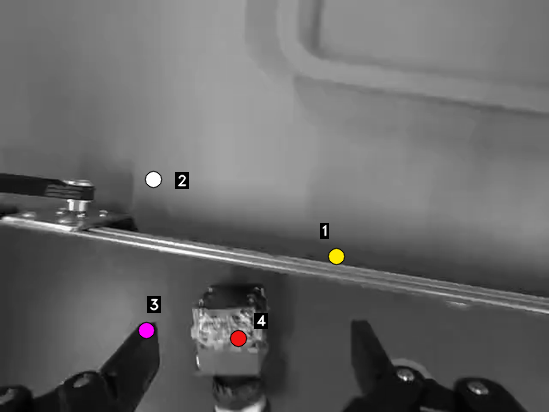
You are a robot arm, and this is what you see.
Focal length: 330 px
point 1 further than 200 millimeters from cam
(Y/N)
Y.
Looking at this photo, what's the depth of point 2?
269 millimeters.
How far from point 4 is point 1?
110 millimeters.
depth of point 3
129 millimeters.
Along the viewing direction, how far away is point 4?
186 millimeters.
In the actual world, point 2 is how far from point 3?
164 millimeters.
